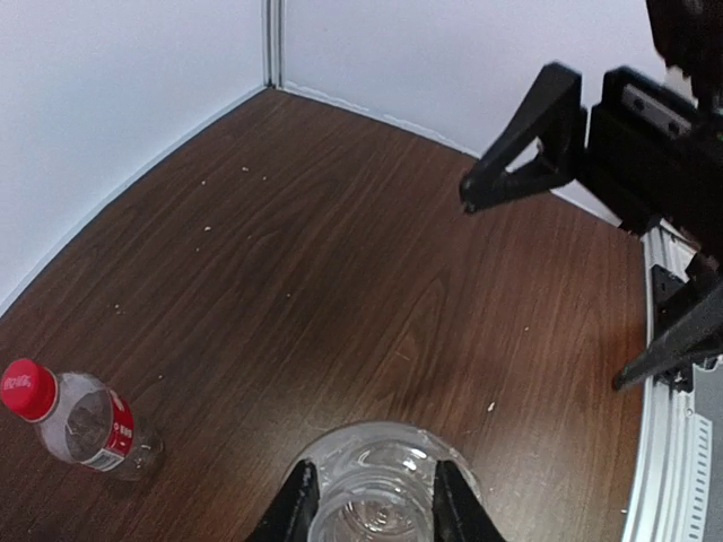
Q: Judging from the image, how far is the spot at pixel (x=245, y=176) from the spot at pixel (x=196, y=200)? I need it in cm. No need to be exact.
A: Roughly 7 cm in a straight line.
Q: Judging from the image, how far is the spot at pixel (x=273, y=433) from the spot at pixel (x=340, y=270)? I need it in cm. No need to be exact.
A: Roughly 18 cm in a straight line.
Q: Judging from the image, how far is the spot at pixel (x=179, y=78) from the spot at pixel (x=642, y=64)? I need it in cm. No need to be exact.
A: Roughly 67 cm in a straight line.
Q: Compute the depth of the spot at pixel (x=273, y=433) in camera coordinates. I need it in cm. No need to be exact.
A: Approximately 29 cm.
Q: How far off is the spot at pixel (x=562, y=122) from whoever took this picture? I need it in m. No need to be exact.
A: It's 0.15 m away.
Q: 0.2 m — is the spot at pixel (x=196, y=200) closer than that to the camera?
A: no
